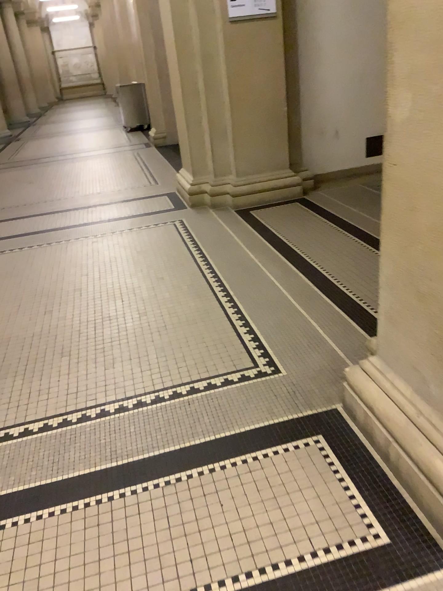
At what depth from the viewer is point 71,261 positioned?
12.9ft

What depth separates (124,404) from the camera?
2.16 meters

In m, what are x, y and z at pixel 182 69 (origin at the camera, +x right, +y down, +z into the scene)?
(-0.36, -2.06, 4.62)

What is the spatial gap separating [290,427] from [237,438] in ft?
0.70

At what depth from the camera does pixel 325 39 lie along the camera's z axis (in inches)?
183

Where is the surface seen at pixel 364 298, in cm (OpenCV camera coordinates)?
(81, 5, 278)

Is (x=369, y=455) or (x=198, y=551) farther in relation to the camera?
(x=369, y=455)

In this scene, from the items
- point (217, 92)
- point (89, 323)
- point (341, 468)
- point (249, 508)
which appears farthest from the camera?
point (217, 92)

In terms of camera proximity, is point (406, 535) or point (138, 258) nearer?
point (406, 535)

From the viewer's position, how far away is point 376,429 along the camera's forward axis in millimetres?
1718

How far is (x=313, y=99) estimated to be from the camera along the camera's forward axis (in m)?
4.83

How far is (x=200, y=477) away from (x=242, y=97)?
364 centimetres

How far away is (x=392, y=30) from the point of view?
130 centimetres

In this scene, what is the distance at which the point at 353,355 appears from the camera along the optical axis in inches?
91.0

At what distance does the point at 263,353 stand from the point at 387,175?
121 cm

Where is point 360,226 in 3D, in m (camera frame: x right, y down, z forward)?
(1.10, -0.50, 3.88)

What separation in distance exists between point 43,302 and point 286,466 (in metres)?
2.14

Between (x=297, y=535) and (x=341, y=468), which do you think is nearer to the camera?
(x=297, y=535)

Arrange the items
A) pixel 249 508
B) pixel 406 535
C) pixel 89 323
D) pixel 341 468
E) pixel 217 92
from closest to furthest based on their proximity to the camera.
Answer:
pixel 406 535 → pixel 249 508 → pixel 341 468 → pixel 89 323 → pixel 217 92

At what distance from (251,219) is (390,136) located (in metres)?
3.03

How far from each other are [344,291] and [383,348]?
1173 mm

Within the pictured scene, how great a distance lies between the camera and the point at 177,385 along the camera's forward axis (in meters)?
2.24

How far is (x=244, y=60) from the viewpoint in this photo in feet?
14.2
